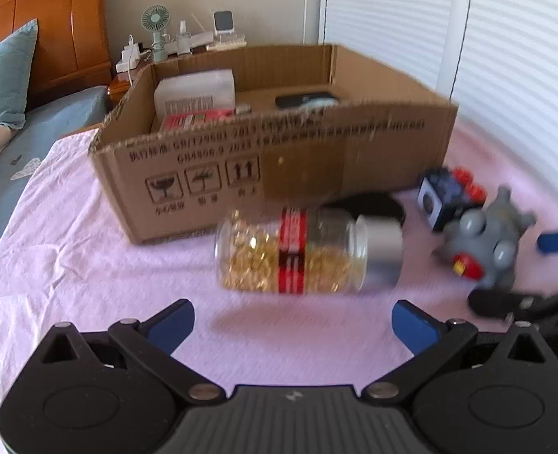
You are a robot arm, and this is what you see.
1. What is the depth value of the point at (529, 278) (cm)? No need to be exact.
From the viewpoint of this photo, the point at (529, 278) is 16cm away.
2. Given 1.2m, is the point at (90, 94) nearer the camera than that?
yes
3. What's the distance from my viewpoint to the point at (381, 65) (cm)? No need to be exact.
The point at (381, 65) has a depth from the camera of 26cm.
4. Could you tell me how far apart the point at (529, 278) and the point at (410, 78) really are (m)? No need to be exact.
From the point at (529, 278) to the point at (410, 78) it is 0.19m.
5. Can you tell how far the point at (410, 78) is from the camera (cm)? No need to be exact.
Measured from the camera, the point at (410, 78) is 23cm away.
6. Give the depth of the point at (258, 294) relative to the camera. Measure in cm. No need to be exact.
Relative to the camera, the point at (258, 294) sits at a depth of 17cm.
